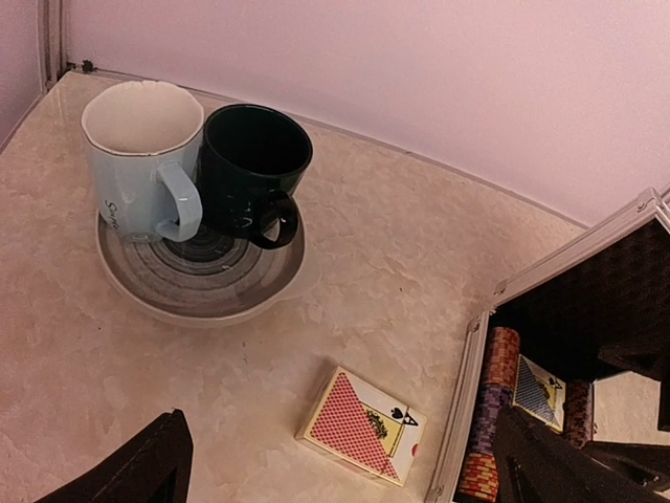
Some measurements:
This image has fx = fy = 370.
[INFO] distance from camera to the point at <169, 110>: 9 inches.
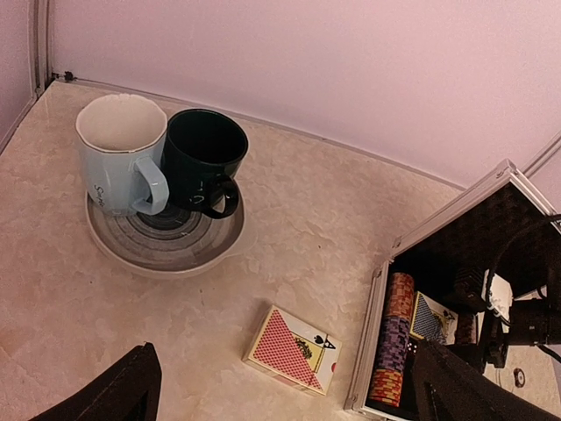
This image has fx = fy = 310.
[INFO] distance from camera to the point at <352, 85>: 20 inches.
